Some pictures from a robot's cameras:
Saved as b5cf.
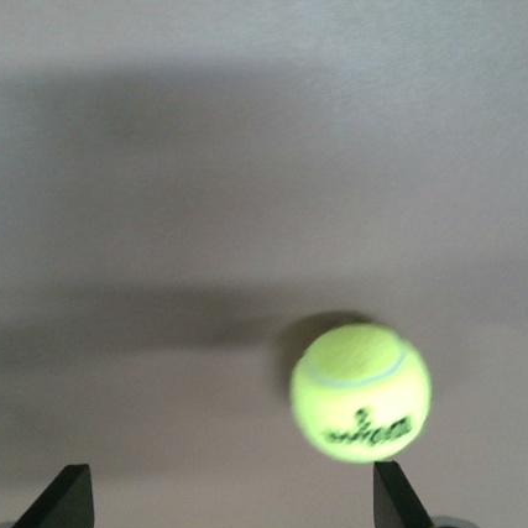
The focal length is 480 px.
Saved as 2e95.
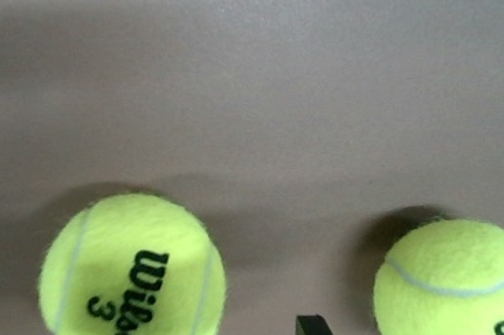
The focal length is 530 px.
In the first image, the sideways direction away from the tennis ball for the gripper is left.
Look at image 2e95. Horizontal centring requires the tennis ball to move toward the right.
